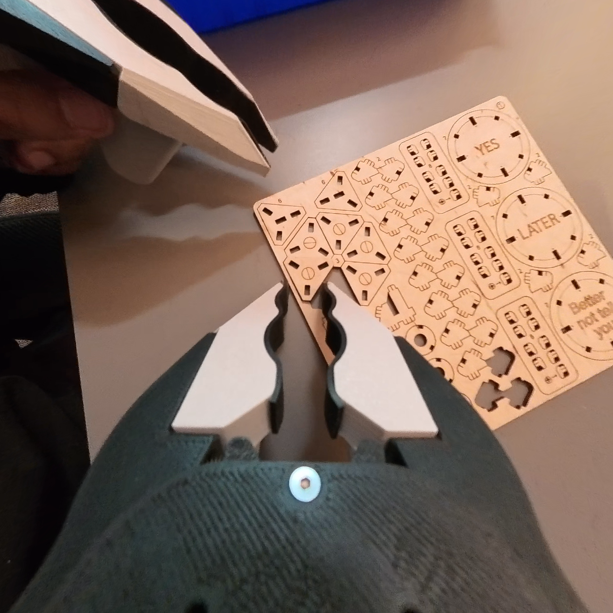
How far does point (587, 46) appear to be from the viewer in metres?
0.184

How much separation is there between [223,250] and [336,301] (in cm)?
8.6

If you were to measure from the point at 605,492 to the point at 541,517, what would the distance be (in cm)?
3.9

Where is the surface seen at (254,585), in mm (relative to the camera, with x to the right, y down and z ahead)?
(-8, 42, 39)

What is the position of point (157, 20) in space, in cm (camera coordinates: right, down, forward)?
(-6.4, -12.2, 11.0)

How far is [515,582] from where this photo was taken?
0.039 meters

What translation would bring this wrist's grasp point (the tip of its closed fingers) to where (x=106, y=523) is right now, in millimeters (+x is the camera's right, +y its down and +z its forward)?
(-37, 55, -105)

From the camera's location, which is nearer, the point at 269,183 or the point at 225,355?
the point at 225,355

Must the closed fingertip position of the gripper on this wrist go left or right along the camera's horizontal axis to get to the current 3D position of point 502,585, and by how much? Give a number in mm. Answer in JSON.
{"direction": "right", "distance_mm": 30}

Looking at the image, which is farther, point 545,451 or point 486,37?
point 486,37

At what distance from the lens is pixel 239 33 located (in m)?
0.182

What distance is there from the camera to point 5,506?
0.135 m

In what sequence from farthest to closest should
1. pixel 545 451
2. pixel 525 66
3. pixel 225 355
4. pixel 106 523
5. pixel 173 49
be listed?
1. pixel 525 66
2. pixel 545 451
3. pixel 173 49
4. pixel 225 355
5. pixel 106 523

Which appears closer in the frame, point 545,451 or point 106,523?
point 106,523

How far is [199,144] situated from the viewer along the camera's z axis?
0.369 feet

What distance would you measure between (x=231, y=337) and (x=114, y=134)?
10.9 centimetres

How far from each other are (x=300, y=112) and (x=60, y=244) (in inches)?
7.95

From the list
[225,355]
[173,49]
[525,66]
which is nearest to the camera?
[225,355]

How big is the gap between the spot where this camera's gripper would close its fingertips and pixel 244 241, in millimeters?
48

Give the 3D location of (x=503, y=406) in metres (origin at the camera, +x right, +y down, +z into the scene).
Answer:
(0.111, 0.057, 0.146)

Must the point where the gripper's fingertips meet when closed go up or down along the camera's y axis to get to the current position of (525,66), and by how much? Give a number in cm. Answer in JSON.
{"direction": "up", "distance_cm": 15.5}

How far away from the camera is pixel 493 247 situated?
0.160 meters

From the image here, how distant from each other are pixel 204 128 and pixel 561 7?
283mm

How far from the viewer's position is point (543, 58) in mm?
182

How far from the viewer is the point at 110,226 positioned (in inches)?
6.32

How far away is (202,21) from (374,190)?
0.164 m

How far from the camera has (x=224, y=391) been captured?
0.239 ft
